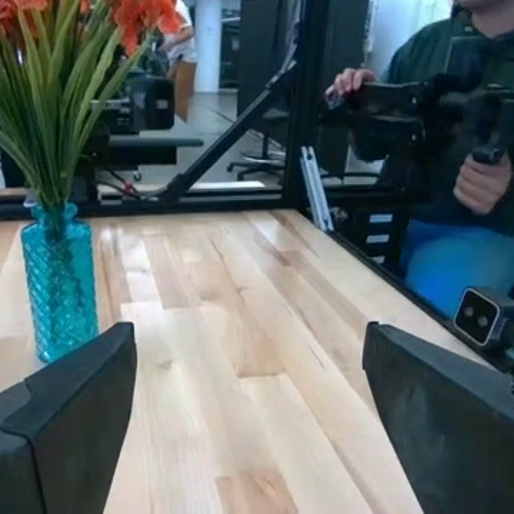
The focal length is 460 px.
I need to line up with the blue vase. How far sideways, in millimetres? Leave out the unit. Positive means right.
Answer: -133
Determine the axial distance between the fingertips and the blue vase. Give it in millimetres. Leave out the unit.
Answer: 243
